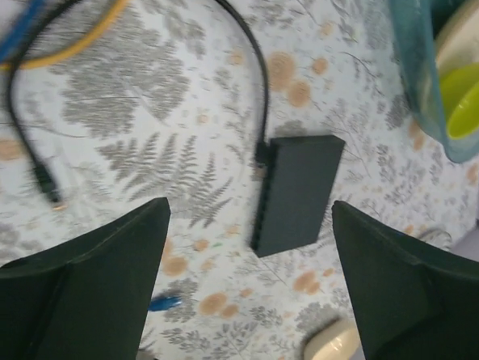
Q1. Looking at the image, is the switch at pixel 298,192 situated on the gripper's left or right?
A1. right

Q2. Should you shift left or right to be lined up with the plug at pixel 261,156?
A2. right

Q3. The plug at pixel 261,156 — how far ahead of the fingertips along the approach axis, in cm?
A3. about 16.0 centimeters

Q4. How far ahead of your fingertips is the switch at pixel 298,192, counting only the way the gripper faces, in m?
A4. about 0.148 meters

